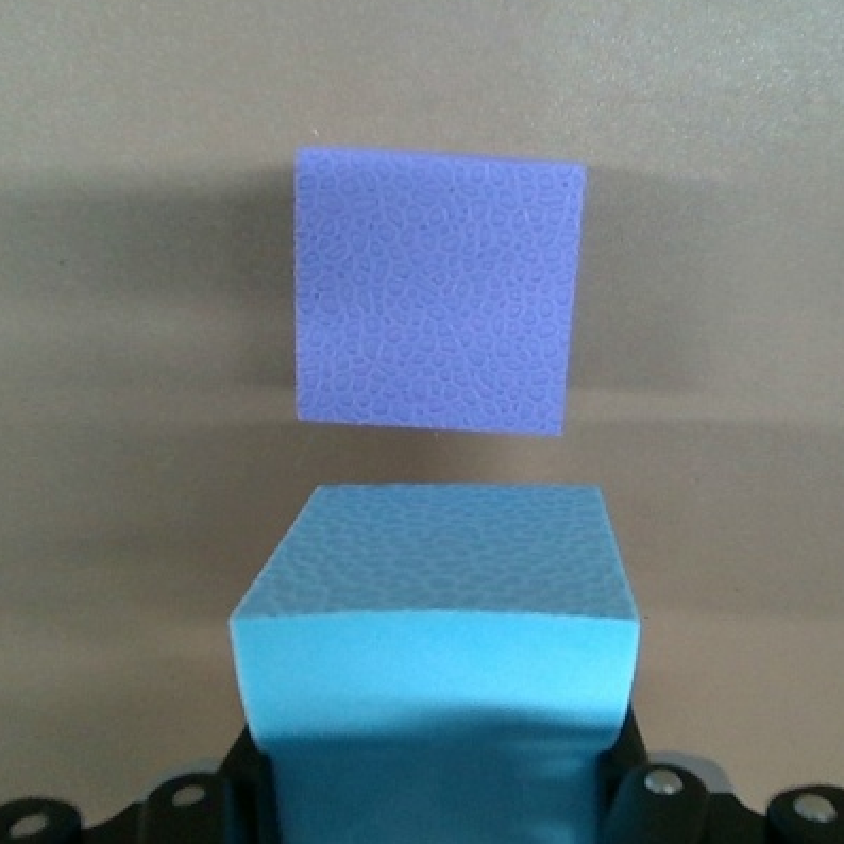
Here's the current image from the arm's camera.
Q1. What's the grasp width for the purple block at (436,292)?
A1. 0.059 m, roughly.

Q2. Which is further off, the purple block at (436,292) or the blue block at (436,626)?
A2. The purple block, it's more distant.

